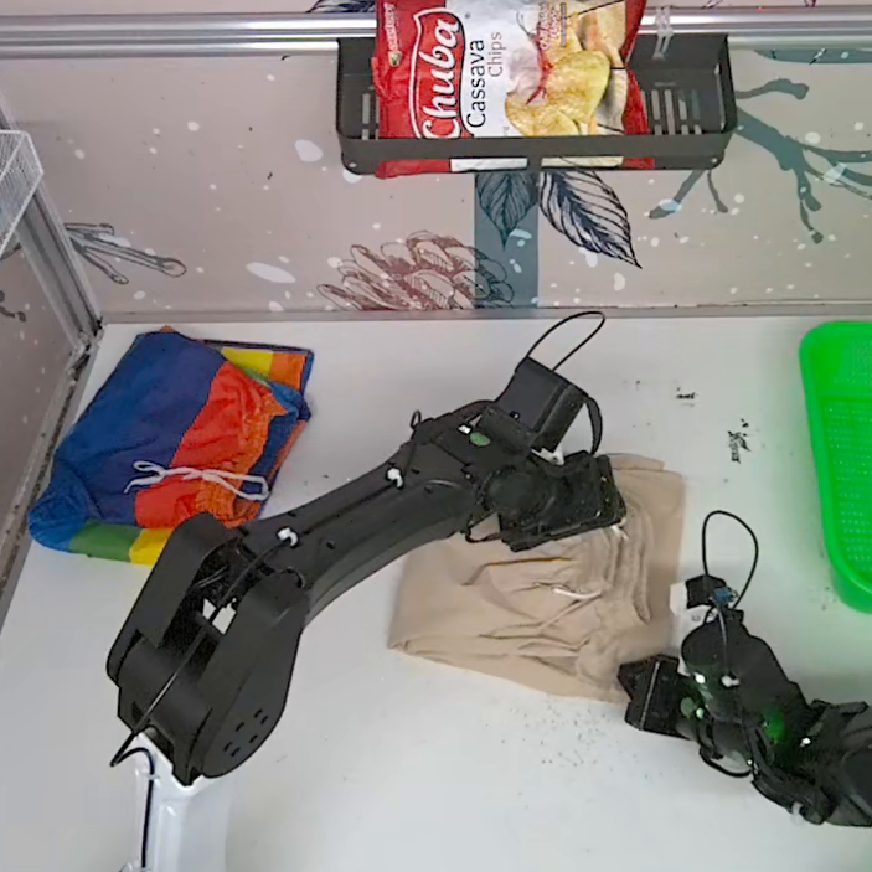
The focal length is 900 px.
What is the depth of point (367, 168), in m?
0.949
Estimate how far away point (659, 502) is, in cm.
103.4
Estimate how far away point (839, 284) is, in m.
1.268
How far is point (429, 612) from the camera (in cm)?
93.4
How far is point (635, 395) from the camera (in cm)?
115.8
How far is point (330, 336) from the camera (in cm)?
127.4
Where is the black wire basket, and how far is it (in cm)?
(694, 123), 97.2 cm
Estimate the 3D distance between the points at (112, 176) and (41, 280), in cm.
18.2
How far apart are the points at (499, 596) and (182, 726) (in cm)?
46.6
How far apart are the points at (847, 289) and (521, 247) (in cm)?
46.7
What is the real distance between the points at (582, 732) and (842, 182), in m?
0.756
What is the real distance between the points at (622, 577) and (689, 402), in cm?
32.5
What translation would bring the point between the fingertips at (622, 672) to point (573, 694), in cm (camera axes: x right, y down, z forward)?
-5.1, 1.5, -2.0
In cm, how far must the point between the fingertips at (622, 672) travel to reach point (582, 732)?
7.3
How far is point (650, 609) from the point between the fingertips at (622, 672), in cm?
7.4
